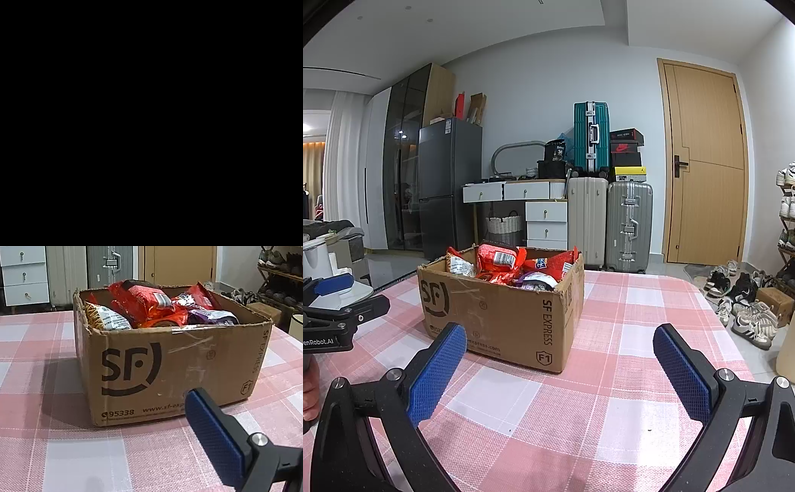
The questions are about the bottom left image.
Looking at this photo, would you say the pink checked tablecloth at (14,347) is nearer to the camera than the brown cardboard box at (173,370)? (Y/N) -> N
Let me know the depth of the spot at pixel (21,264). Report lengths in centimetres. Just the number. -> 151.5
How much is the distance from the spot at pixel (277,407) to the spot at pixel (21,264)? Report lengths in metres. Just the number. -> 1.904
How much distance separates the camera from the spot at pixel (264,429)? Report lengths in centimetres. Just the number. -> 25.9
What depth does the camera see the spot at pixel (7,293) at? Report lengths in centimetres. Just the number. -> 161.1
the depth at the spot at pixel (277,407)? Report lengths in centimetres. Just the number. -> 29.4
